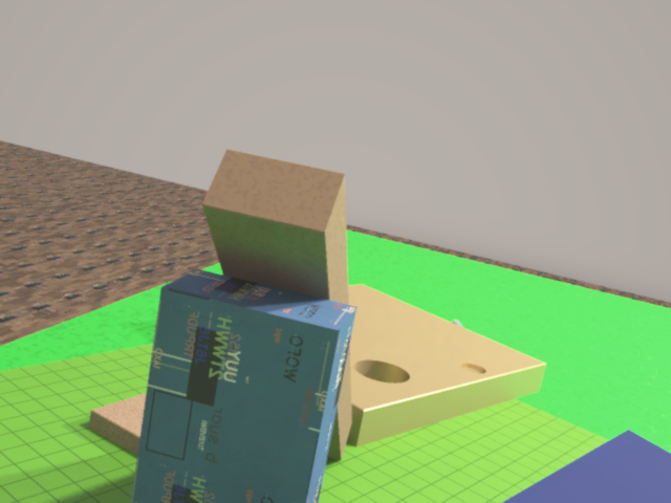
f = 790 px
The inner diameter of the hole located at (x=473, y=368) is 1.8 cm.
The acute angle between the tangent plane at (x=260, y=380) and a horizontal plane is 90 degrees.
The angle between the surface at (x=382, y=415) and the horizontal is 90 degrees.
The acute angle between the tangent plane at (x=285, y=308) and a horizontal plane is 0 degrees.
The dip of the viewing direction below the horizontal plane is 13 degrees.
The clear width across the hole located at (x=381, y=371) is 3.8 cm.
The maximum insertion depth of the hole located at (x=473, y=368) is 0.3 cm.
